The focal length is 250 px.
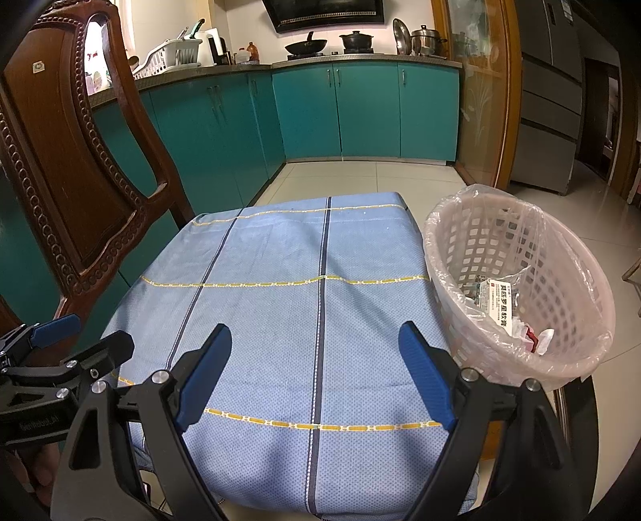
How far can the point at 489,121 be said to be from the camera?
0.909m

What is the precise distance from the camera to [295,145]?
169.1 cm

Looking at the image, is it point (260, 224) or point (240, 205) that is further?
point (240, 205)

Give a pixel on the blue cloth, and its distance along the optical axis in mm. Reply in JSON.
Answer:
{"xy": [289, 320], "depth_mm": 248}

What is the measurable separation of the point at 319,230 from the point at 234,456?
0.985 ft

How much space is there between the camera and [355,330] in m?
0.226

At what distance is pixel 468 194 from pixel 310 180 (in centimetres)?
132.5

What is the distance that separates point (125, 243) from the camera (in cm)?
28.2

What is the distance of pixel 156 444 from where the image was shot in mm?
39

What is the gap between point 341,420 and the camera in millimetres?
166

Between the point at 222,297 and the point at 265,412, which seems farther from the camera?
the point at 222,297

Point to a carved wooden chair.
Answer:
[60,172]

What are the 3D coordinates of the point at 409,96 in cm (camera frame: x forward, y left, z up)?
(128.2, -61.0, 108.0)

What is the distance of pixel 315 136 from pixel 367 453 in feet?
5.910

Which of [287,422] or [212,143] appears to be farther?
[212,143]

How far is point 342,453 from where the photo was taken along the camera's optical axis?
0.145 meters

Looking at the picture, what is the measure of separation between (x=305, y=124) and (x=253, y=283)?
1.610m

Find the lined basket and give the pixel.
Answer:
[577, 304]

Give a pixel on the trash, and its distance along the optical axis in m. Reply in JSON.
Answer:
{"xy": [506, 307], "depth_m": 0.257}

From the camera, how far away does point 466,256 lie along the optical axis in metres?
0.345

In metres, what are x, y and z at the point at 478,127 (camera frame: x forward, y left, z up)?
(1.054, -0.940, 0.775)
